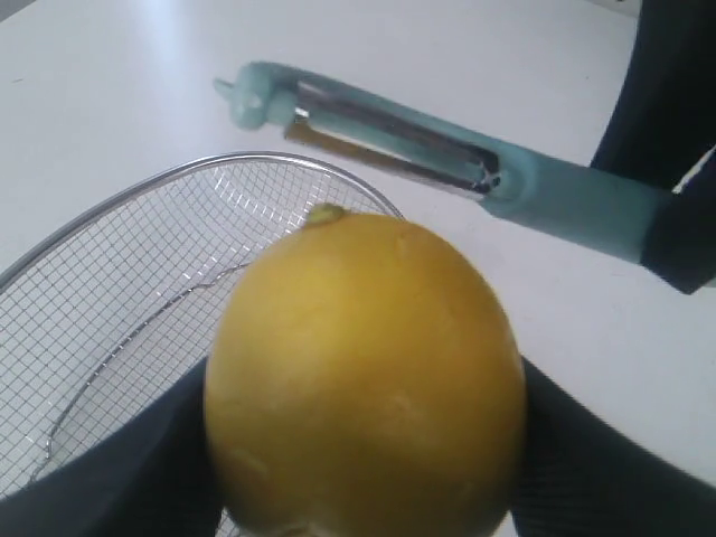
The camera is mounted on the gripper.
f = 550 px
Find the lemon and give the pixel. (363, 376)
Distance of the spot at (252, 246) from the lens in cm? A rough figure will do. 37 centimetres
Depth reading at the spot at (92, 185) in cm? A rough figure will do. 40 centimetres
